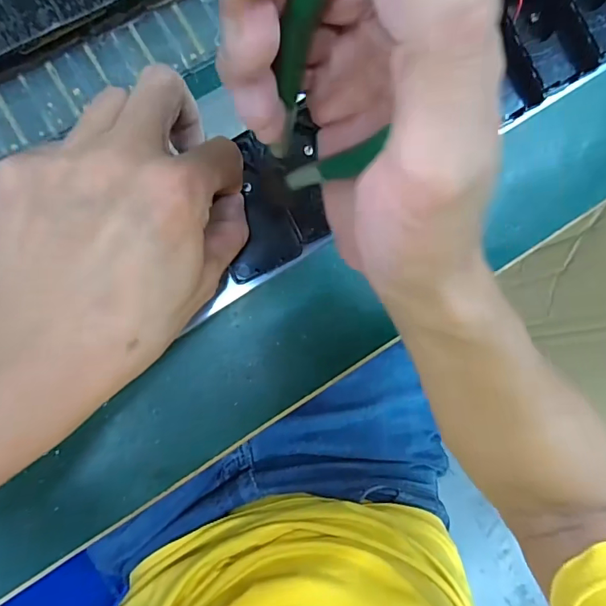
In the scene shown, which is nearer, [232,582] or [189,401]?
[189,401]

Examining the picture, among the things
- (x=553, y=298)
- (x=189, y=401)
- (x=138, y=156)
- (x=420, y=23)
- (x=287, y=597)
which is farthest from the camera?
(x=553, y=298)

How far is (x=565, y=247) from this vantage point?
45.0 centimetres

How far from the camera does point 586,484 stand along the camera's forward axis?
258 mm

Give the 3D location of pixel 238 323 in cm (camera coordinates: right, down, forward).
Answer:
(-4.6, 1.2, 32.3)

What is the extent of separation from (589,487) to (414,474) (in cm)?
26.7

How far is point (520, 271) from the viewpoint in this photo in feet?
1.65

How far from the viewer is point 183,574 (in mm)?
424

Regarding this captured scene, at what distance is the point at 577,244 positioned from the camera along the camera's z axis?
0.44 meters

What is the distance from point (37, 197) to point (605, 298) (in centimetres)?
49.9

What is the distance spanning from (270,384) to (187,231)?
0.18 metres

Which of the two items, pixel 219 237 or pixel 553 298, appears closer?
pixel 219 237

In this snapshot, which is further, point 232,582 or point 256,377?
point 232,582

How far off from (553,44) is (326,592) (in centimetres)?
42.5

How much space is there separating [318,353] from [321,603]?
19.4 cm

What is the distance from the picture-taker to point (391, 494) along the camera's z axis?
476 millimetres

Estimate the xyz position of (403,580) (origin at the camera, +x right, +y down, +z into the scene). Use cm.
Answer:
(8.2, 22.1, 39.0)

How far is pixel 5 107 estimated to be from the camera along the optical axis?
0.29 m

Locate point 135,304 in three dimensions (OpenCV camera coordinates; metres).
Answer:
(-0.063, -0.001, 0.171)

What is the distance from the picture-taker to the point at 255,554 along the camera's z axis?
0.41 m

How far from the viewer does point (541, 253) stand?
0.47m

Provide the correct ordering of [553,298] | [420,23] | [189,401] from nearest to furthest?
[420,23]
[189,401]
[553,298]

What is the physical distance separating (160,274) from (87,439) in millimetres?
203
